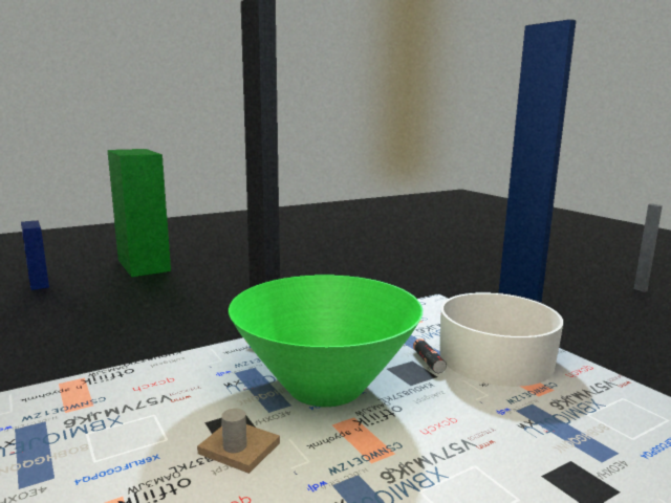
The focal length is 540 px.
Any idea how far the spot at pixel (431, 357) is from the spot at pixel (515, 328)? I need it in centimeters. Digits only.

18

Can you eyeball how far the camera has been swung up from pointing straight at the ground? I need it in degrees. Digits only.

74

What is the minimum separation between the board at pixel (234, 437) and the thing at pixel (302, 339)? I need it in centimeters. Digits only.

6

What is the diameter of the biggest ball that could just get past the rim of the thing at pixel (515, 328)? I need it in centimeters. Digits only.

16

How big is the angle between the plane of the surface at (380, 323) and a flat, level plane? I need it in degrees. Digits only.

58

